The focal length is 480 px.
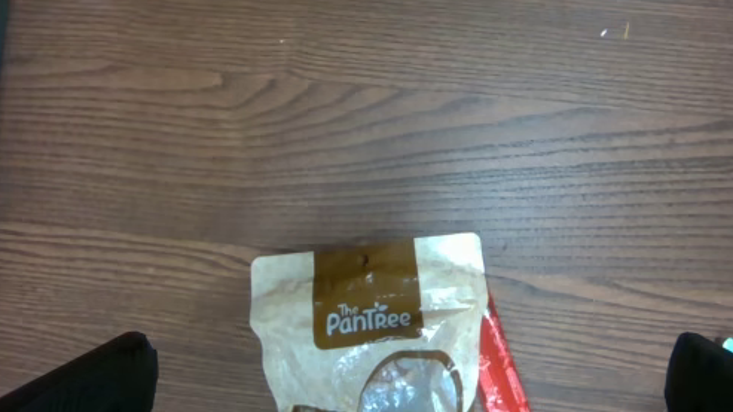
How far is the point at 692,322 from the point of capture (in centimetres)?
31.2

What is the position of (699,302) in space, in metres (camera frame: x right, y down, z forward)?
(0.227, 0.066, 0.312)

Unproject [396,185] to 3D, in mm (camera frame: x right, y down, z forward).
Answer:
(22, -15, 339)

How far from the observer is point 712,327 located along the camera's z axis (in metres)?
0.310

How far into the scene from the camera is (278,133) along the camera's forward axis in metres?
0.350

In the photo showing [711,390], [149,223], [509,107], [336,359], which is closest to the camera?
[711,390]

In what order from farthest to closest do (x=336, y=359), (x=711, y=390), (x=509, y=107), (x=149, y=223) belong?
(x=149, y=223) → (x=509, y=107) → (x=336, y=359) → (x=711, y=390)

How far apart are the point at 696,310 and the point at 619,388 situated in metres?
0.075

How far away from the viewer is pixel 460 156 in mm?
336

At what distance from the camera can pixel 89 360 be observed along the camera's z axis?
0.084 m

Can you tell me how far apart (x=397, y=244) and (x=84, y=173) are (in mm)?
234

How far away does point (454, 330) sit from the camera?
310mm

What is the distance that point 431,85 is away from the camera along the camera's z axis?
0.341m

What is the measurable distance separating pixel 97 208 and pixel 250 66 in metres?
0.150

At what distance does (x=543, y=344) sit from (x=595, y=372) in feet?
0.130

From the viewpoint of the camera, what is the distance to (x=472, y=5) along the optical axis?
13.49 inches

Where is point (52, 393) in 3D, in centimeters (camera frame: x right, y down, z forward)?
(-4.5, 2.7, 7.4)

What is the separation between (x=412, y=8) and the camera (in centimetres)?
34.7

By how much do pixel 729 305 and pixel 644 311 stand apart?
0.058m

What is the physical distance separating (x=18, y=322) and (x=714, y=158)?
1.656 feet

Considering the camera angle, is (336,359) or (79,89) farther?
(79,89)

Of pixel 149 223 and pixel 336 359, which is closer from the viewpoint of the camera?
pixel 336 359
